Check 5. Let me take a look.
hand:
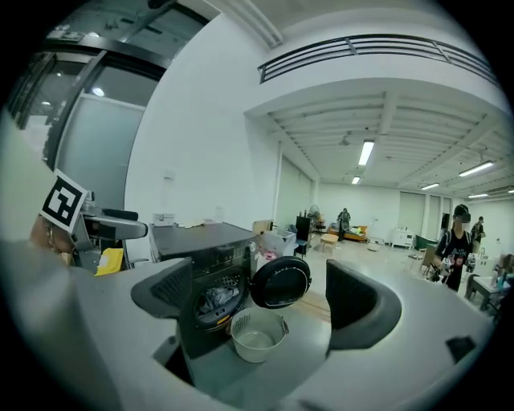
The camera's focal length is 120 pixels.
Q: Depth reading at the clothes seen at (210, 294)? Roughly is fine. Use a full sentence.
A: Looking through the camera, the clothes seen at (210, 294) are about 0.7 meters away.
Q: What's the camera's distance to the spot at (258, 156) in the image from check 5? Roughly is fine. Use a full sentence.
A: The z-distance from the camera to the spot at (258, 156) in the image from check 5 is 2.0 meters.
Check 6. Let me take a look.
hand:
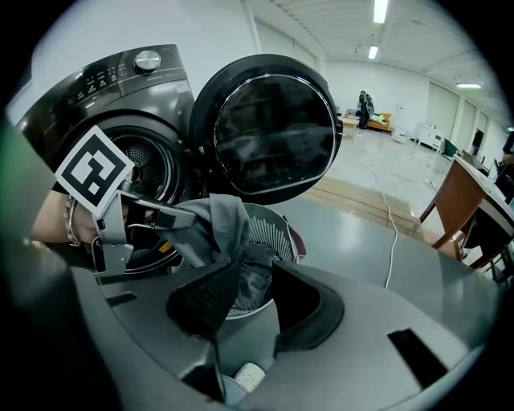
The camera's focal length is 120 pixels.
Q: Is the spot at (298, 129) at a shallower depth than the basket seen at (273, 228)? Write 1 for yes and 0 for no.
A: 1
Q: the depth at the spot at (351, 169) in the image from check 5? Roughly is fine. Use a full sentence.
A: Along the camera's viewing axis, the spot at (351, 169) in the image from check 5 is 3.6 meters out.
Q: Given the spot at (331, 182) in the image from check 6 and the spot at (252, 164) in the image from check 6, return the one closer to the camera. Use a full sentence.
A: Out of the spot at (331, 182) in the image from check 6 and the spot at (252, 164) in the image from check 6, closest to the camera is the spot at (252, 164) in the image from check 6.
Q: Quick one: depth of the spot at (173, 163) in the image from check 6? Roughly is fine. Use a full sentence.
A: The spot at (173, 163) in the image from check 6 appears at a camera distance of 0.6 meters.
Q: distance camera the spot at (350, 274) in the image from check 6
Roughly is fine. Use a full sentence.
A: The spot at (350, 274) in the image from check 6 lies at roughly 0.4 meters from the camera.
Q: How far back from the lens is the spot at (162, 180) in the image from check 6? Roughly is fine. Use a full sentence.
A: The distance from the camera to the spot at (162, 180) in the image from check 6 comes out to 0.6 meters.
